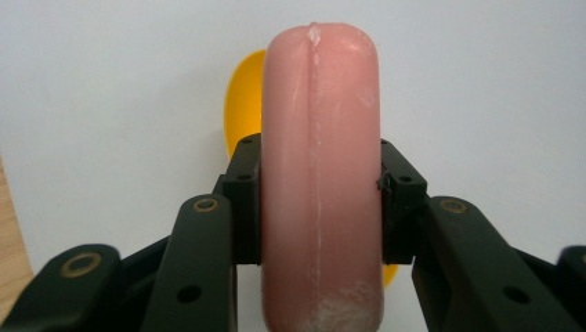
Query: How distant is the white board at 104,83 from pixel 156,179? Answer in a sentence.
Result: In the real scene, pixel 156,179 and the white board at 104,83 are separated by 7.3 centimetres, point to point.
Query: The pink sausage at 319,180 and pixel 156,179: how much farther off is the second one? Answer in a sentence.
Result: The depth of pixel 156,179 exceeds that of the pink sausage at 319,180 by 11.7 centimetres.
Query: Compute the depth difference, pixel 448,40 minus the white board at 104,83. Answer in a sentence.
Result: From the viewpoint, pixel 448,40 is farther than the white board at 104,83 by approximately 2.9 centimetres.
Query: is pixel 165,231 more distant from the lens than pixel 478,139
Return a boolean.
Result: False
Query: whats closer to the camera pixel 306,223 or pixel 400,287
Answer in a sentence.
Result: Of the two, pixel 306,223 and pixel 400,287, the one nearest the camera is pixel 306,223.
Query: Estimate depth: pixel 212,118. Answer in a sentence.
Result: The depth at pixel 212,118 is 19.5 centimetres.
